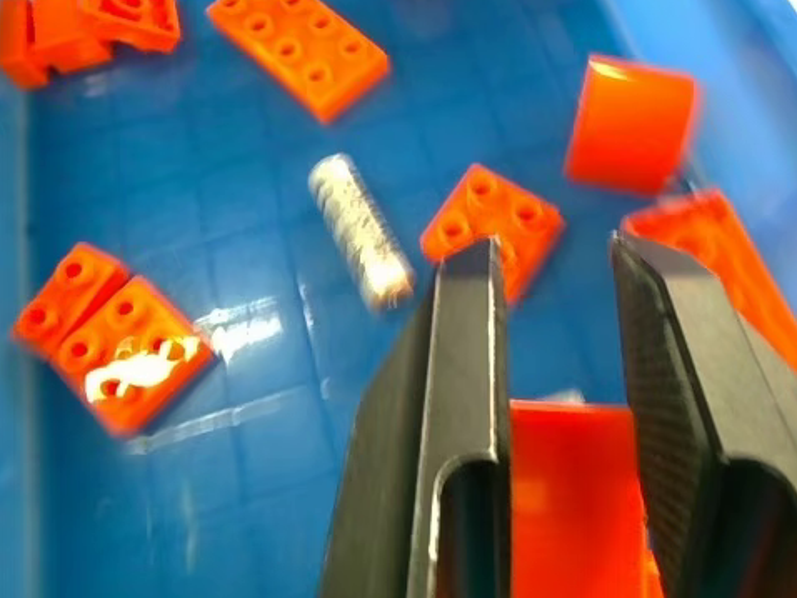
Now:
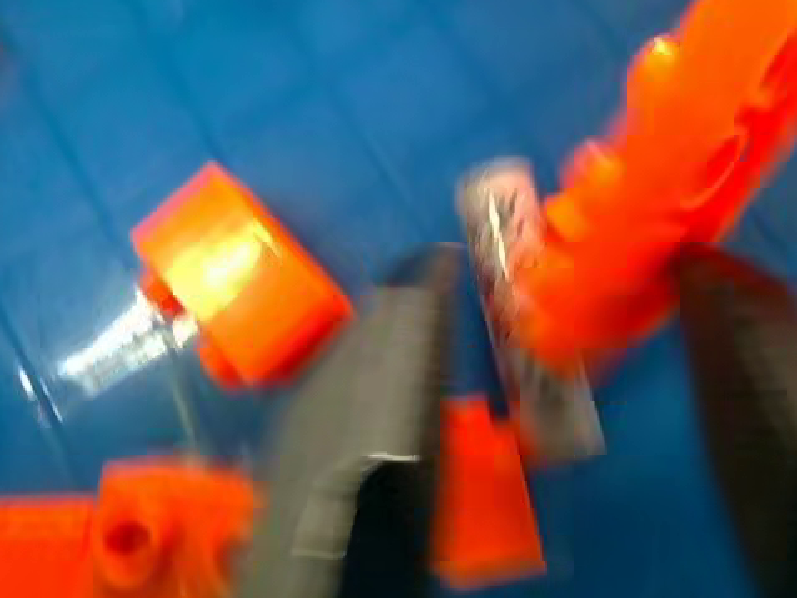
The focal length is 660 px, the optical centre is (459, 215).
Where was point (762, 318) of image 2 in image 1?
on the gripper
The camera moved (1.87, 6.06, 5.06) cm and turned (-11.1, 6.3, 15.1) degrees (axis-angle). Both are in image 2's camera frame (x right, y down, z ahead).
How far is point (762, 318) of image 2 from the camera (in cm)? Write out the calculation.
In image 1: it moves with the camera, so can't triangulate
Estimated depth ≈ 7.6 cm
